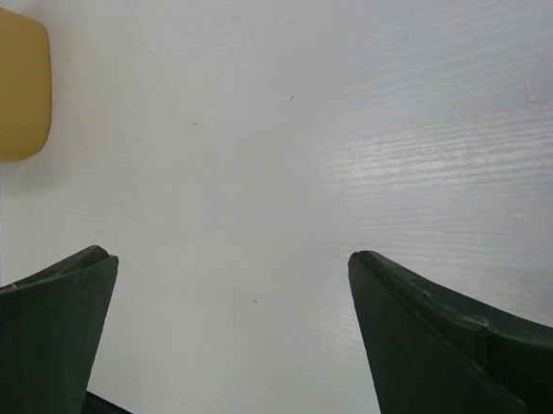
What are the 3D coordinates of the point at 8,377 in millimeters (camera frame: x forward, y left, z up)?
(76, 53, -34)

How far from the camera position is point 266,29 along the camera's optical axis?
0.327 meters

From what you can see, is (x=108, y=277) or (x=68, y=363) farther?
(x=108, y=277)

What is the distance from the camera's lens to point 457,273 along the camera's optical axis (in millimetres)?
250

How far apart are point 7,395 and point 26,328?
0.013m

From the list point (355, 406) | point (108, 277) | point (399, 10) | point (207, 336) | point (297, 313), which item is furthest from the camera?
point (207, 336)

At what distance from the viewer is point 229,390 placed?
35.7cm

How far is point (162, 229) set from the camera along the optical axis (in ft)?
1.333

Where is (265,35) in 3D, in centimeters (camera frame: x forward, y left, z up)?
(32.8, 0.9, 13.7)

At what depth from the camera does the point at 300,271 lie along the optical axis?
0.313 m

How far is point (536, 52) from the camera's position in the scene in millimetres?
226

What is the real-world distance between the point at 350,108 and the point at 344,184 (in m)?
0.052

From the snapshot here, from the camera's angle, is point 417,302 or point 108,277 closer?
point 417,302

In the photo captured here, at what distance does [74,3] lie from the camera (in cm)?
50.6

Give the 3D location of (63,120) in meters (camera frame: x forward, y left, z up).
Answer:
(0.526, 0.286, 0.116)

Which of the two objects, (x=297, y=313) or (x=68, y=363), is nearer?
(x=68, y=363)

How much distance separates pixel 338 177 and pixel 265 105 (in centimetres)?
8.7

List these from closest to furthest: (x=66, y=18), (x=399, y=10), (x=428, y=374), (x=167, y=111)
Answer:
(x=428, y=374) → (x=399, y=10) → (x=167, y=111) → (x=66, y=18)

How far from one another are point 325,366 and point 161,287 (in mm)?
188

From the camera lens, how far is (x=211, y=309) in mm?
368

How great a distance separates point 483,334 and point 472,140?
0.194 meters

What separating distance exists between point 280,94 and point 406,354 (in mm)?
250

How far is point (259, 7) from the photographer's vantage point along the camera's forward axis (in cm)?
33.1
